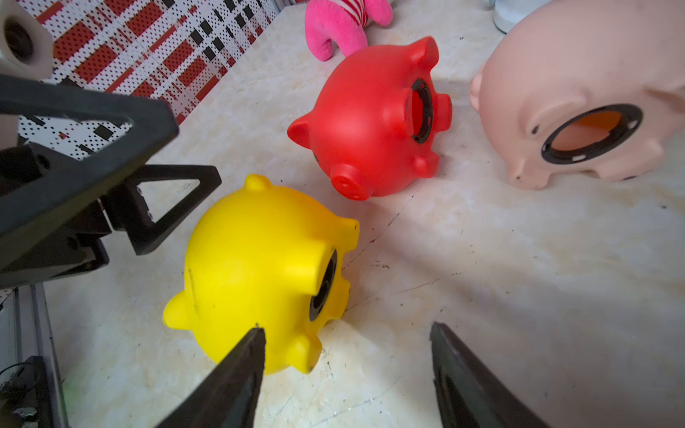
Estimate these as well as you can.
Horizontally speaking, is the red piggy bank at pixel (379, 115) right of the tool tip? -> yes
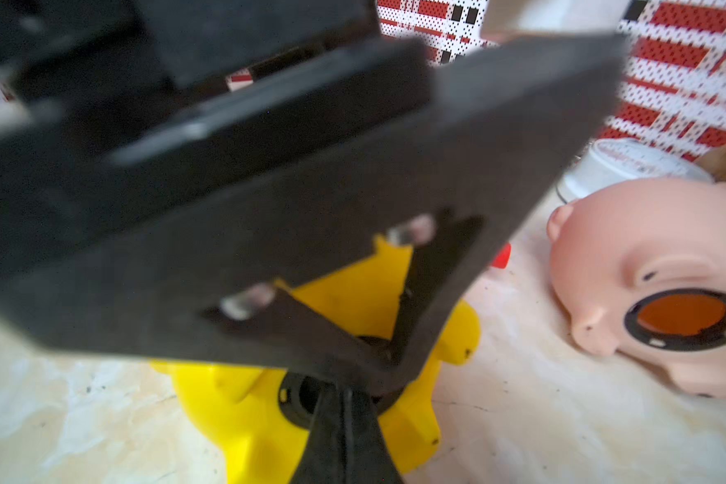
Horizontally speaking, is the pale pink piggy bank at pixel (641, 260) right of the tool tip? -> yes
